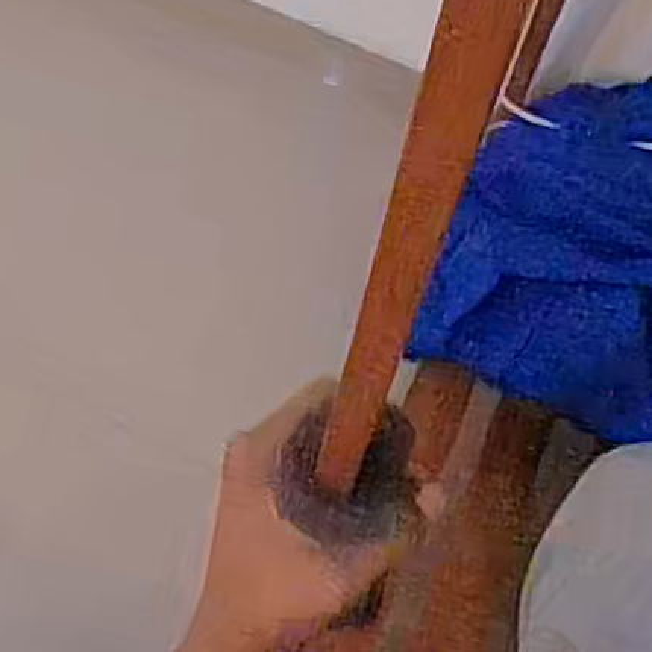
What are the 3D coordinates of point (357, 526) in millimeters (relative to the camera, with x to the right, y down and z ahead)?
(13, 83, 411)

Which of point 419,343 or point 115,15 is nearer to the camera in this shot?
point 419,343

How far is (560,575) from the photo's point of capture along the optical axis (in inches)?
21.13

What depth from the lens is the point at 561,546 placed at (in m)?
0.543

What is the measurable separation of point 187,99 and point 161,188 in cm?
8.8

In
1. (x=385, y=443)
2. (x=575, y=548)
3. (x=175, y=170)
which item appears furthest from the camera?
(x=175, y=170)

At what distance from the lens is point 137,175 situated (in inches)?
34.74

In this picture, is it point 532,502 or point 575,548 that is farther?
point 532,502

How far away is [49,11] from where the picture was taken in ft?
2.530

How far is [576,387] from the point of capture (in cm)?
68.4

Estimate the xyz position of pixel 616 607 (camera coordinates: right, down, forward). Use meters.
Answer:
(0.148, 0.142, 0.512)

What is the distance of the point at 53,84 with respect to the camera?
803mm

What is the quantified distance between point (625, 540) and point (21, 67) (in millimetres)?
585

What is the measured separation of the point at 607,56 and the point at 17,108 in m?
0.481

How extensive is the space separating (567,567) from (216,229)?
50.7 cm

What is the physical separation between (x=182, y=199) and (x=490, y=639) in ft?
1.597

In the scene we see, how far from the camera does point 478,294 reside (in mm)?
706

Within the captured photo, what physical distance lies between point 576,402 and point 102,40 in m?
0.491

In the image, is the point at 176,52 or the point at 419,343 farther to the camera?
the point at 176,52

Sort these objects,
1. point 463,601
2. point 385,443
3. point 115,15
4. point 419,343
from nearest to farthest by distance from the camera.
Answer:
point 385,443, point 463,601, point 419,343, point 115,15

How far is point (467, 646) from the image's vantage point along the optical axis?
0.636 metres

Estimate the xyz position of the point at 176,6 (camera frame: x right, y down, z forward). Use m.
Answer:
(-0.132, -0.282, 0.829)

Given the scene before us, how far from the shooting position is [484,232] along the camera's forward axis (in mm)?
718
